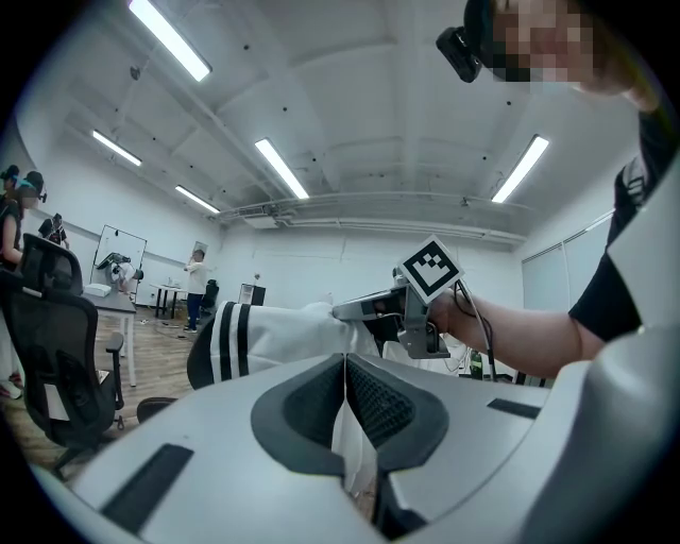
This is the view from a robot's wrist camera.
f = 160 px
In camera coordinates, the point at (219, 145) has a depth of 2.12 metres.
The straight-line distance between the point at (392, 252) and the point at (277, 265) is 2.89 metres.
In the comparison between the point at (401, 132) and the point at (277, 199), the closer to the camera is the point at (401, 132).
The point at (209, 199) appears at a camera distance of 3.59 metres.
The camera sees the point at (277, 265) at a depth of 4.07 metres.
The scene depth at the point at (415, 268) is 0.20 metres.
Relative to the camera, the point at (392, 252) sits at a depth of 3.41 metres.
